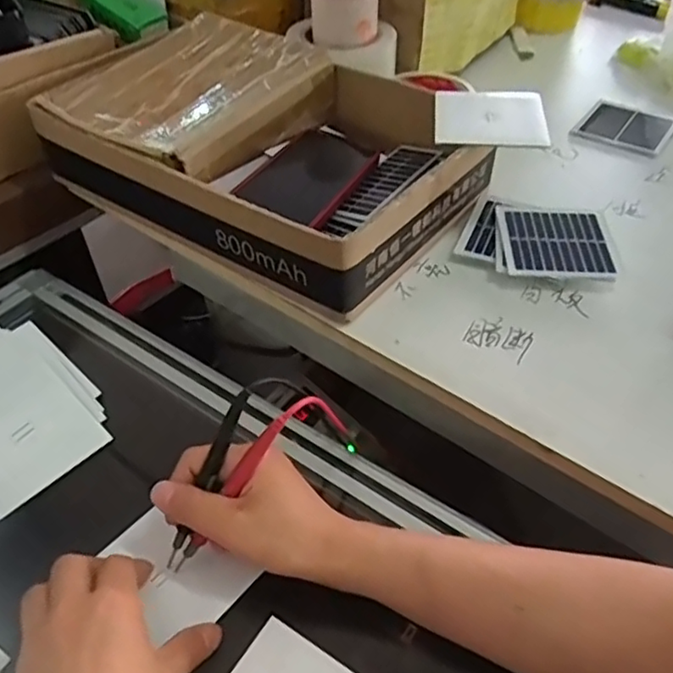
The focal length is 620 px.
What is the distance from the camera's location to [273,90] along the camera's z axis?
22.16 inches

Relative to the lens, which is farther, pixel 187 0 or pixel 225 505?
pixel 187 0

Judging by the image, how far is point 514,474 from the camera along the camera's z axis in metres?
0.52

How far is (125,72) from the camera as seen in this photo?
1.944ft

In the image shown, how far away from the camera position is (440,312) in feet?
1.55

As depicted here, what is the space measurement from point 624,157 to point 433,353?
0.34m

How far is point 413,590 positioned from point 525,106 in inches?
15.51

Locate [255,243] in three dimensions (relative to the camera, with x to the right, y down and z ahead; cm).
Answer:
(-6.0, -6.9, 46.7)

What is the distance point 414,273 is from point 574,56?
0.50 m

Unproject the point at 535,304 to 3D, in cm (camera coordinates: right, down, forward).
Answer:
(15.2, -2.4, 47.9)

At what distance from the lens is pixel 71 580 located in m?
0.33

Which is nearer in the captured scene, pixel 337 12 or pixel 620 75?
pixel 337 12

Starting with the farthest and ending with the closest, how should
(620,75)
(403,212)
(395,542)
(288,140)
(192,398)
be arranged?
(620,75) → (288,140) → (192,398) → (403,212) → (395,542)

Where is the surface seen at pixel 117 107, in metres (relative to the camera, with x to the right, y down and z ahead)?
(-0.198, -0.208, 0.566)

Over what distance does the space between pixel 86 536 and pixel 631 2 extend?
100.4 centimetres

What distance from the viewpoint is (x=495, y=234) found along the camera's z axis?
51.6 cm

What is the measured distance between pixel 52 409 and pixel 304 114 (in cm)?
35.3

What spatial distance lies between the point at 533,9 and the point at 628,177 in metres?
0.36

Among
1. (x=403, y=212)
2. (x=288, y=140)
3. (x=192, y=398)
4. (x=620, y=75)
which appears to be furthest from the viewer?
(x=620, y=75)

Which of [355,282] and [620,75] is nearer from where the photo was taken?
[355,282]

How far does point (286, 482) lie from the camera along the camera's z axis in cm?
37.3

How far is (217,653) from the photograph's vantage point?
1.163 ft

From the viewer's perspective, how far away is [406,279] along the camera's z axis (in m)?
0.50
